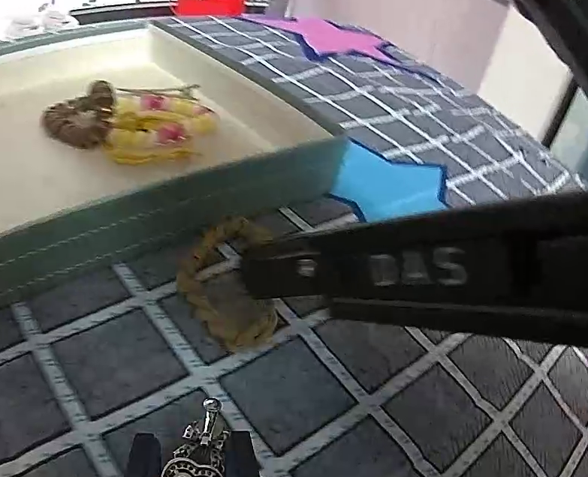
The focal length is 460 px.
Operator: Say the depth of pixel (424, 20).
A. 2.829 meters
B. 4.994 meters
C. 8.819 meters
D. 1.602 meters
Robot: D. 1.602 meters
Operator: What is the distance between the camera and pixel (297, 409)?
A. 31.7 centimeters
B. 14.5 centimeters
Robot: B. 14.5 centimeters
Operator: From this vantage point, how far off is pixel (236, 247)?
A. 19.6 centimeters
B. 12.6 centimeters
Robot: A. 19.6 centimeters
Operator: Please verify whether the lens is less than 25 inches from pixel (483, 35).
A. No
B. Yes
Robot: A. No
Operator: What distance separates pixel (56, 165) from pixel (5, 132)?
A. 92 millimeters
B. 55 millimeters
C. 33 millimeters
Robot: B. 55 millimeters
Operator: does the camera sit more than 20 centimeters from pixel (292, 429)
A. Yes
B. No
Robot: B. No
